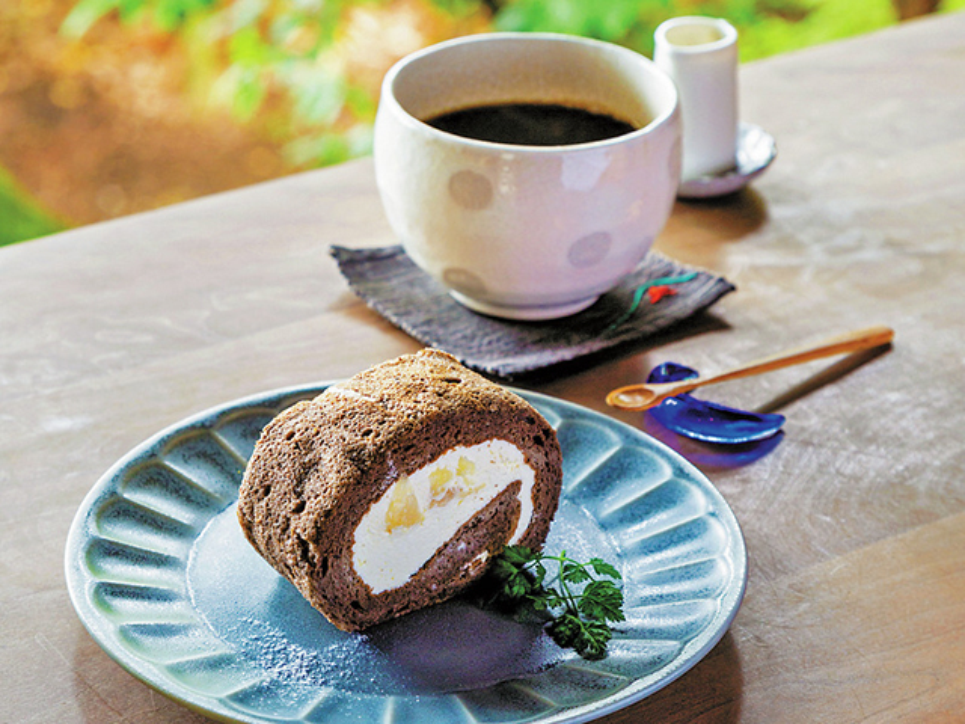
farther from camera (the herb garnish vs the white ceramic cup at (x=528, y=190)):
white ceramic cup
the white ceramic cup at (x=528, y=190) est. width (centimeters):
9.5
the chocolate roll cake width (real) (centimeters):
8.3
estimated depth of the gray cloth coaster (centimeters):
51.6
